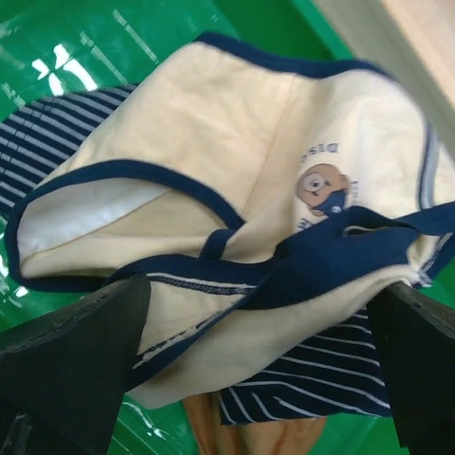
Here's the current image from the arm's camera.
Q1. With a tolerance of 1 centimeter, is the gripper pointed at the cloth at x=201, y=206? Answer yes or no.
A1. No.

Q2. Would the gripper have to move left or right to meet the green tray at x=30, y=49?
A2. Left.

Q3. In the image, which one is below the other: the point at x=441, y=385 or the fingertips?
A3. The point at x=441, y=385.

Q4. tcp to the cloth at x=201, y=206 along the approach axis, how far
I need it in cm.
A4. 2.6 centimeters.

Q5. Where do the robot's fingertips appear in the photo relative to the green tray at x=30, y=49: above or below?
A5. Below.

